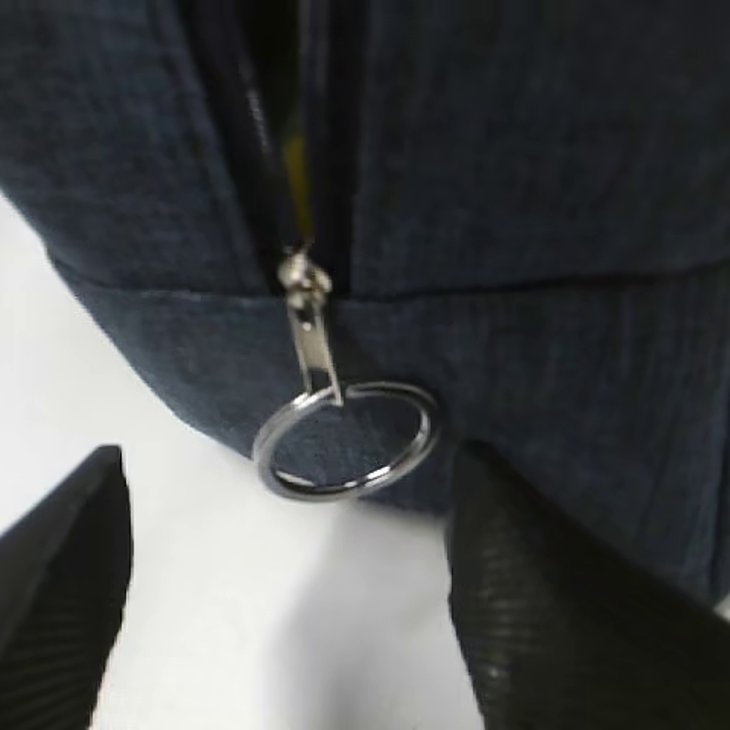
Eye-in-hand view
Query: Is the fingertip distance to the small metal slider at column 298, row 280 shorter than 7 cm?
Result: yep
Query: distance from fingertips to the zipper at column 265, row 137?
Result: 2.4 in
